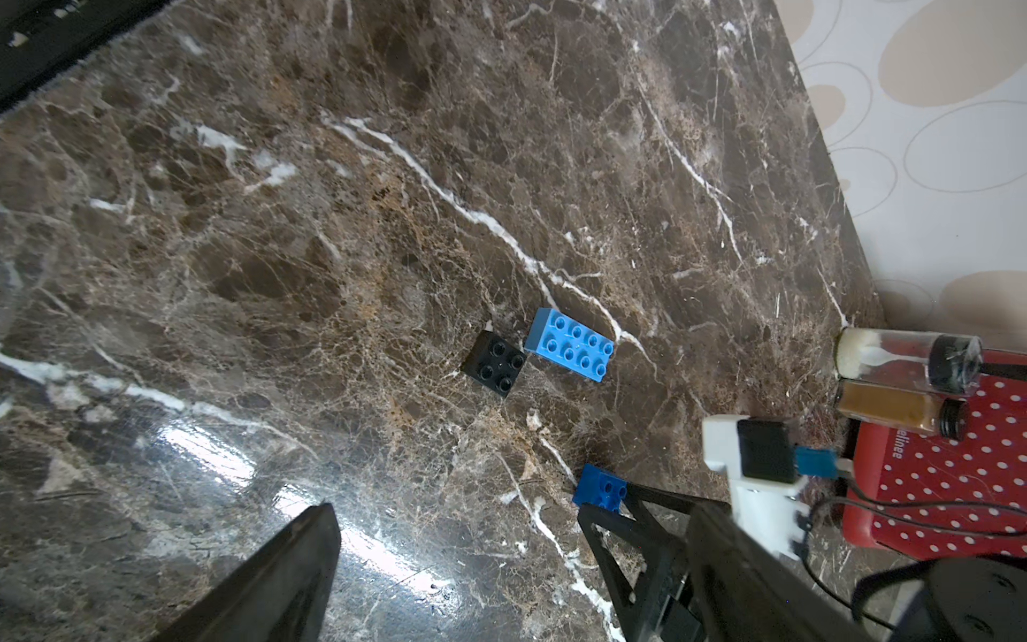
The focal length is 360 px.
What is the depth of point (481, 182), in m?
0.246
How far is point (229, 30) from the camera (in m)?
0.183
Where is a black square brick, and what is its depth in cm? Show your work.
Position in the image: (495, 362)
Endpoints: (472, 348), (517, 376)
Apparent span = √((517 - 472)² + (376 - 348)²) = 53 px
Physical span ≈ 3.6 cm
Depth = focal length · physical span / apparent span = 360 · 3.6 / 53 = 24.5 cm
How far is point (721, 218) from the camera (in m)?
0.359
